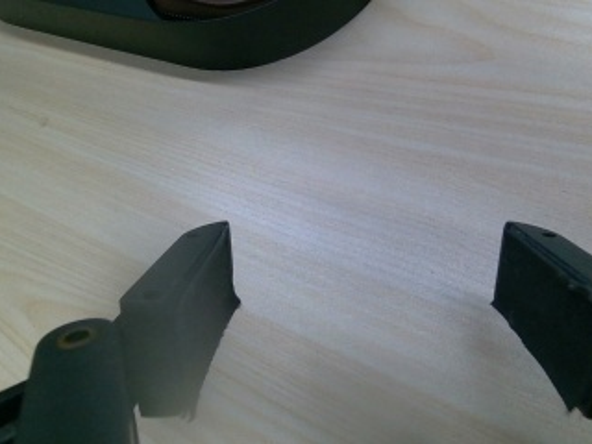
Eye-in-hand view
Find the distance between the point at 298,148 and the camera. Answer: 168 mm
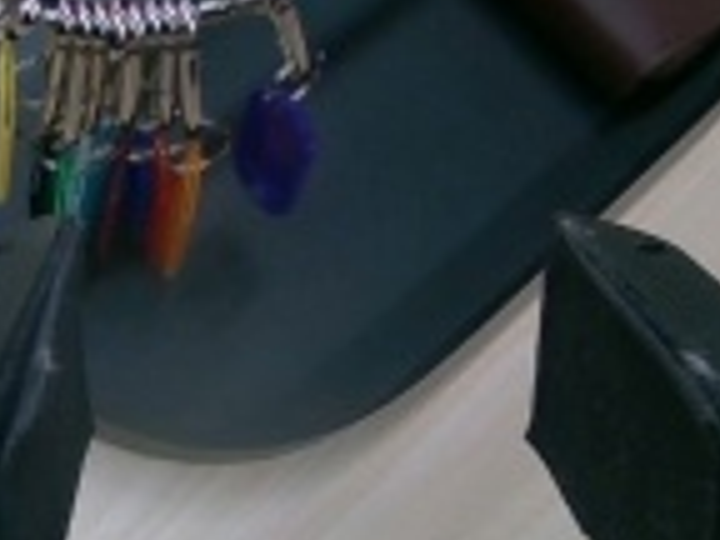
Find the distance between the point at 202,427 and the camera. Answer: 281 mm
